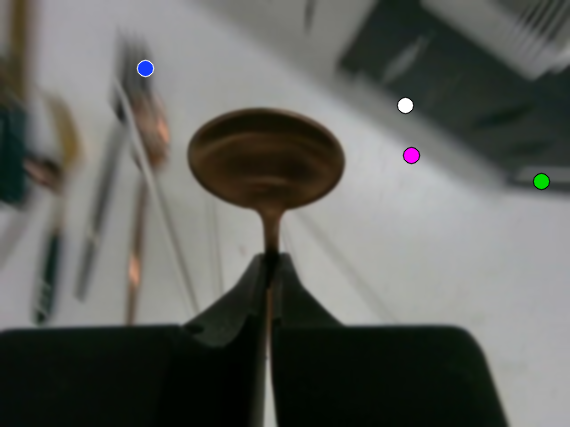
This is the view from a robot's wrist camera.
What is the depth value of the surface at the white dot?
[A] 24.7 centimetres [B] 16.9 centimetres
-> [A]
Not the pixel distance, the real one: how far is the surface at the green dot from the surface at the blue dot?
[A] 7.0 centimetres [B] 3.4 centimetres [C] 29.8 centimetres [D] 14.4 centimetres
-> [C]
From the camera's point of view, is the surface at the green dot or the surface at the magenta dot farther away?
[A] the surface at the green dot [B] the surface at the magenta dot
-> [B]
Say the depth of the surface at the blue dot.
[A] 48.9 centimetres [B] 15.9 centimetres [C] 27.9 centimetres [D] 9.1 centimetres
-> [C]
